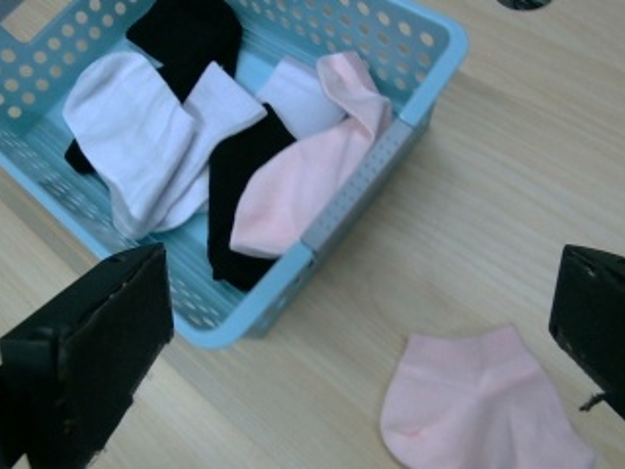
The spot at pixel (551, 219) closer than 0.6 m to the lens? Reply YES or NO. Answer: YES
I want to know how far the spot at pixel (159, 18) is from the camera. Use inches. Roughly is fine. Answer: Its depth is about 14 in.
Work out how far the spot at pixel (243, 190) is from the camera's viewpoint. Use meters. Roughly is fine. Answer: The spot at pixel (243, 190) sits about 0.28 m away.
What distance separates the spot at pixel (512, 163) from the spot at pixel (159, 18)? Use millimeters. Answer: 305 mm or so.
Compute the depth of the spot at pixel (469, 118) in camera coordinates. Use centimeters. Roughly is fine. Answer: Around 29 cm.
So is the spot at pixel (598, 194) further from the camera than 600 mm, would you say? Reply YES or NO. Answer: NO
